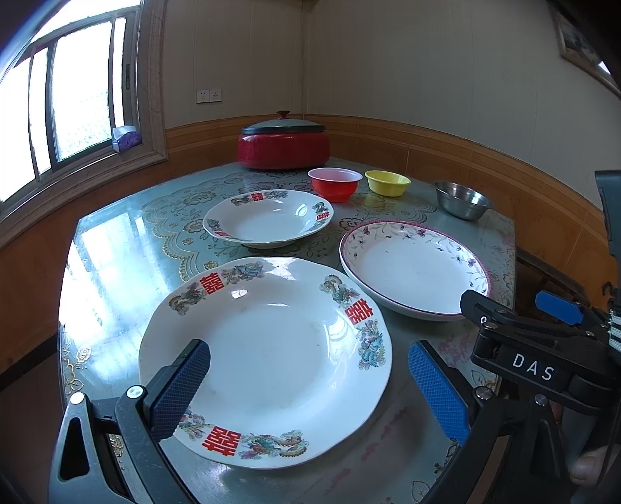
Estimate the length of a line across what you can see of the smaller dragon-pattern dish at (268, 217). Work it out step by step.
True size ≈ 19.7 cm
Edge pixels: (203, 228), (334, 209)
Apparent size = √((334 - 203)² + (228 - 209)²) = 132 px
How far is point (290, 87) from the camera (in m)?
1.454
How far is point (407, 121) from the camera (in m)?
1.181
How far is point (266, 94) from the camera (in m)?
1.354
